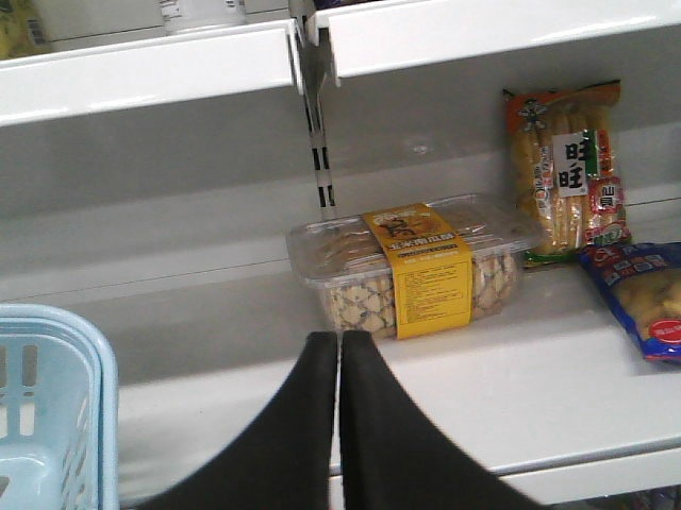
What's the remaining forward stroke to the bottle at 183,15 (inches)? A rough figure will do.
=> 9 inches.
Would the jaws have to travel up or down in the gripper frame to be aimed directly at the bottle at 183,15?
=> In the tool frame, the vertical direction toward the bottle at 183,15 is up.
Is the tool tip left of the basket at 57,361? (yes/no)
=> no
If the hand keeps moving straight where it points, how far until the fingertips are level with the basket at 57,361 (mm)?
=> Looks like 177 millimetres.
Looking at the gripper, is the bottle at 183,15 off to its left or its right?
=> Confirmed: left.
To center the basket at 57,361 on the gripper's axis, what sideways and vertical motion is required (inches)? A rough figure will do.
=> Move the gripper 7 inches to the left and 5 inches down.
